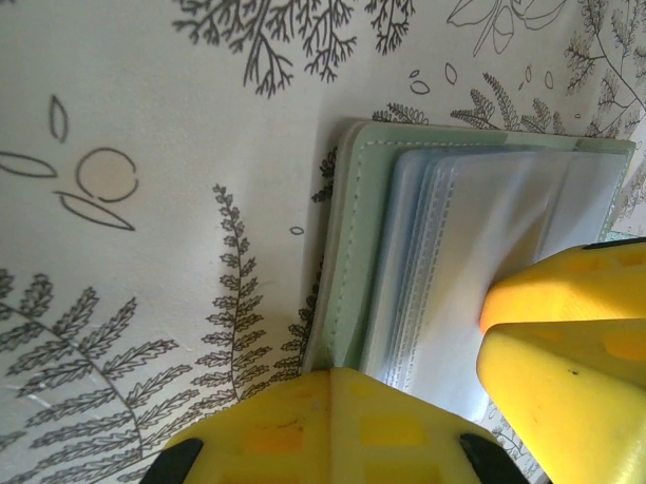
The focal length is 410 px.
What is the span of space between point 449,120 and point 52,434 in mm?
96

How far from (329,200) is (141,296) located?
37 millimetres

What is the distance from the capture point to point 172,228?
61 millimetres

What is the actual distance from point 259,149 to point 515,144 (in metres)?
0.080

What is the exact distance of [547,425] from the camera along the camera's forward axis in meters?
0.083

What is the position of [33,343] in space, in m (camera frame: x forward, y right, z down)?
(0.054, -0.039, 0.014)

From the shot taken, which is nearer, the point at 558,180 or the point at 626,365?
the point at 626,365

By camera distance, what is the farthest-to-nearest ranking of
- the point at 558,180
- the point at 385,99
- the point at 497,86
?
1. the point at 558,180
2. the point at 497,86
3. the point at 385,99

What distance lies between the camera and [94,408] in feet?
0.208

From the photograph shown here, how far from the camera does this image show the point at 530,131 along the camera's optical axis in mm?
121

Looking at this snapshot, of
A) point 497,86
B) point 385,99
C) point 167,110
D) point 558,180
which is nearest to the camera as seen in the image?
point 167,110

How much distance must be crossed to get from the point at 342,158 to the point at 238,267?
0.089 ft

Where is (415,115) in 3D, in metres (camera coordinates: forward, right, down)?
(0.087, 0.020, -0.027)

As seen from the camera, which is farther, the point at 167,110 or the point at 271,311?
the point at 271,311

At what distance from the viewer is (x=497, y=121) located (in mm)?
108

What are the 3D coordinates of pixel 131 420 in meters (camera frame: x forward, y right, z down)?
(0.068, -0.032, 0.030)

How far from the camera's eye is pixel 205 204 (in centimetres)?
6.3

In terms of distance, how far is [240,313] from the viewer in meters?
0.075

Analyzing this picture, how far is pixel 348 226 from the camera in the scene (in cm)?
8.0

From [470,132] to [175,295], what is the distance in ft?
0.250

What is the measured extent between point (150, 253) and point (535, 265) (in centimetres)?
10.8

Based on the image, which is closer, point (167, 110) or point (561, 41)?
point (167, 110)

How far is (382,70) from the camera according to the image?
0.077 metres
